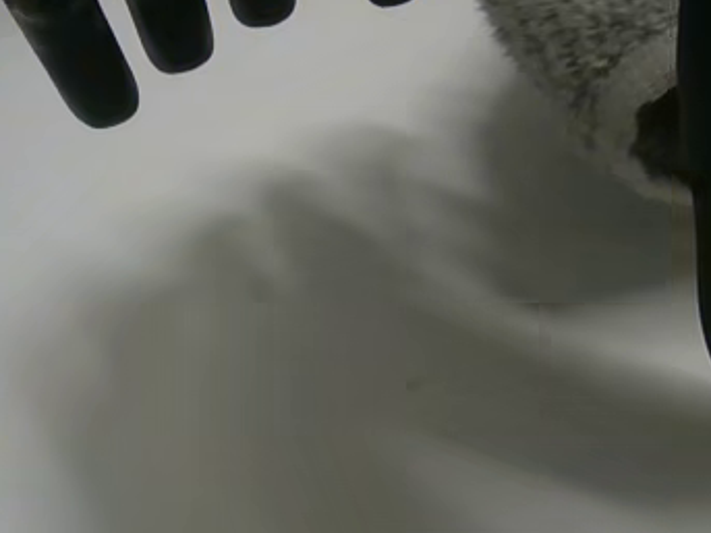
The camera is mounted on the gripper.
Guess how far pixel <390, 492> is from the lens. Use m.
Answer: 0.287 meters or so.
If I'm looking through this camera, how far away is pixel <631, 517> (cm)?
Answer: The depth is 26.6 centimeters.
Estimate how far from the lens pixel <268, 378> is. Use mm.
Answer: It's roughly 326 millimeters from the lens.
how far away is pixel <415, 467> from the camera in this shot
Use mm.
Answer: It's roughly 291 millimeters from the lens.
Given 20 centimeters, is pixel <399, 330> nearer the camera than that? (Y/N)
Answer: N
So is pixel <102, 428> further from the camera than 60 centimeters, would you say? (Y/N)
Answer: N
